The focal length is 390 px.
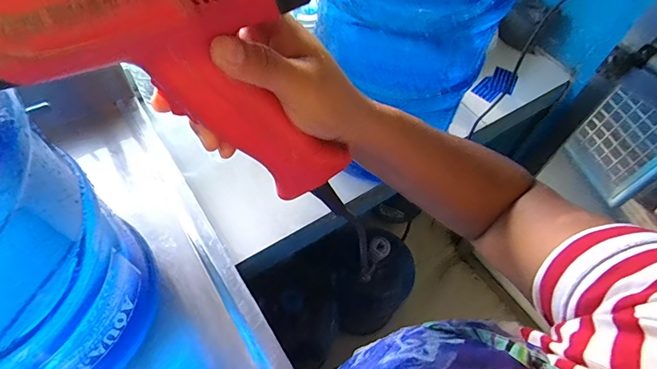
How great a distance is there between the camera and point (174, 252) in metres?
0.586

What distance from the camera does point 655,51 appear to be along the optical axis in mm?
680

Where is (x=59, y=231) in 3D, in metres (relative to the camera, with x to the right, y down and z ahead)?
(-0.255, 0.044, 0.371)

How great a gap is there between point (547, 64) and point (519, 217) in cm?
76.1

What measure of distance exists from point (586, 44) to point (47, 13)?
3.238 ft

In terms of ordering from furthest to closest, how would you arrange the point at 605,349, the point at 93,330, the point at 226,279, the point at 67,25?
the point at 226,279, the point at 93,330, the point at 605,349, the point at 67,25

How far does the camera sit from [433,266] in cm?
134.1

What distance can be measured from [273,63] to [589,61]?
0.934 metres

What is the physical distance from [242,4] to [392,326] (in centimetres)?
114.7

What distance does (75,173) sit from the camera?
15.08 inches

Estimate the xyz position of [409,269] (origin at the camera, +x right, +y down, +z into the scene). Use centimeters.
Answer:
(22.7, 23.9, 109.6)

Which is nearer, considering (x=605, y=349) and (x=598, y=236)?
(x=605, y=349)

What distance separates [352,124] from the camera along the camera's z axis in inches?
9.81

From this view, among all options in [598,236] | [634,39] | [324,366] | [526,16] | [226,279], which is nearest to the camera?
[598,236]

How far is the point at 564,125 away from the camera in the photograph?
3.198ft

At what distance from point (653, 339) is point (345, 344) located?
1.026m

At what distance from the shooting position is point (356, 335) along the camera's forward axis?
116.8 centimetres

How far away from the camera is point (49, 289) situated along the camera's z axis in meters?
0.375

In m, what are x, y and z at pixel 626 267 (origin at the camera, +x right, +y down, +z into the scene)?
(0.181, 0.050, 0.237)

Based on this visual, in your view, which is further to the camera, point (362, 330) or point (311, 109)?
point (362, 330)

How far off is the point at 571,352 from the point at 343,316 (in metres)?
0.939

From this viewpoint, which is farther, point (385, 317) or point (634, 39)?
point (634, 39)

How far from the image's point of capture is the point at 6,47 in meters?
0.163
